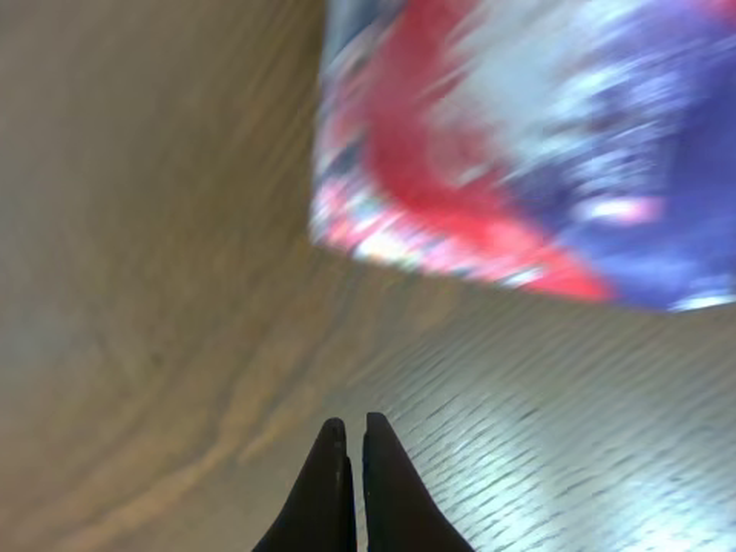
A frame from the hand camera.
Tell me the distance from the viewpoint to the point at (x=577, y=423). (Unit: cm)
About 20.1 centimeters from the camera.

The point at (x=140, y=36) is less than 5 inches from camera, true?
No.

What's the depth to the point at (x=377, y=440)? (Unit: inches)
The camera is 3.3 inches from the point at (x=377, y=440).

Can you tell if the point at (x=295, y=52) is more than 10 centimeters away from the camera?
Yes.

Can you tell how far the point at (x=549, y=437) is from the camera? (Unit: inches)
About 8.1 inches.

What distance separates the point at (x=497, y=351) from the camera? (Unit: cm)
The camera is 20.5 centimeters from the point at (x=497, y=351).

